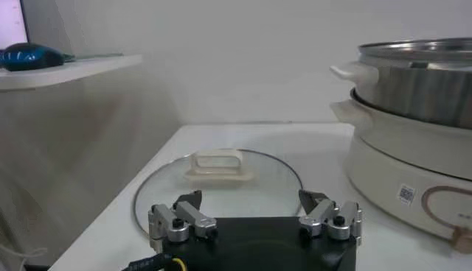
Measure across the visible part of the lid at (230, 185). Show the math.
Physical size ≈ 28.4 cm
Edge pixels: (135, 197), (298, 177)
Apparent size = √((298 - 135)² + (197 - 177)²) = 164 px
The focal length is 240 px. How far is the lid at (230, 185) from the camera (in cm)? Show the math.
Depth = focal length × physical size / apparent size = 240 × 28.4 / 164 = 41.6 cm
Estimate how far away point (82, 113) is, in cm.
74.1
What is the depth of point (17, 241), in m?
0.99
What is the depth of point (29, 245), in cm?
99.9
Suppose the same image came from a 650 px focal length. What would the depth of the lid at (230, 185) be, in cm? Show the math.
Depth = focal length × physical size / apparent size = 650 × 28.4 / 164 = 112.6 cm
